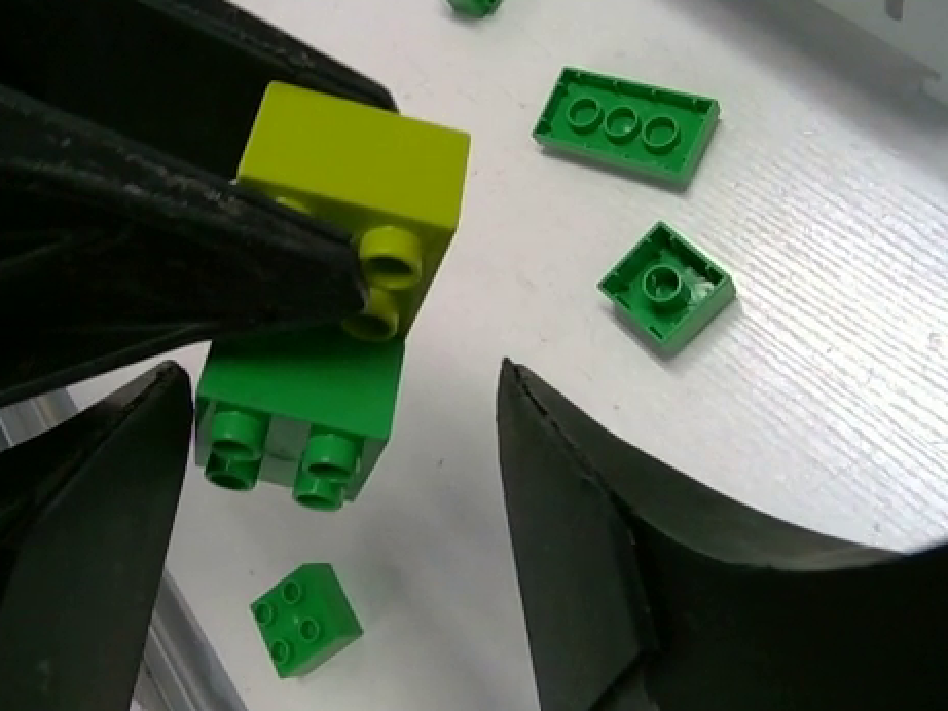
(1) If the yellow-green lego at pixel (379, 173) rolls and bumps the square green brick at pixel (667, 286), does the square green brick at pixel (667, 286) get pushed left or right as the camera sees it?
Solution: Right
(2) Rejecting the object shown lower in the frame, which of the square green brick at pixel (667, 286) or the yellow-green lego at pixel (379, 173) would be chosen?
Solution: The yellow-green lego
(3) Filling the blank in 'the yellow-green lego at pixel (379, 173) is to the ___ of the square green brick at pixel (667, 286)', which word makes it false, left or right?
Solution: Right
